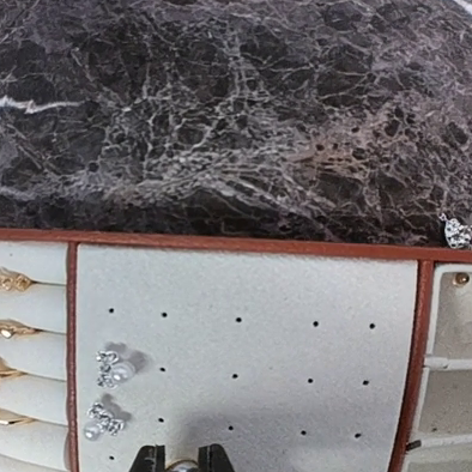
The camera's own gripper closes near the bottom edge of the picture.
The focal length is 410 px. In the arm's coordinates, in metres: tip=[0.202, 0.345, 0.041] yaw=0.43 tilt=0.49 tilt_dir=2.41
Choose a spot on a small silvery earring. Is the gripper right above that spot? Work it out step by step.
Small silvery earring: pixel (116, 371)
Going straight down, the gripper lands at: (186, 450)
Gap right in the image ~ -0.019 m
Gap up in the image ~ 0.022 m
Image right, in the arm's axes = (cos(yaw), sin(yaw)) = (cos(0.43), sin(0.43)) = (0.909, 0.417)
Image up, in the arm's axes = (-sin(yaw), cos(yaw)) = (-0.417, 0.909)
Move = gap right * image right + gap up * image up = -0.019 * (0.909, 0.417) + 0.022 * (-0.417, 0.909) = (-0.026, 0.012) m
Target = tip + move = (0.202, 0.345) + (-0.026, 0.012) = (0.176, 0.357) m
Distance to move = sqrt((-0.026)**2 + 0.012**2) = 0.029 m
Lined up (within 0.02 m)? 0.029 >= 0.02, so no
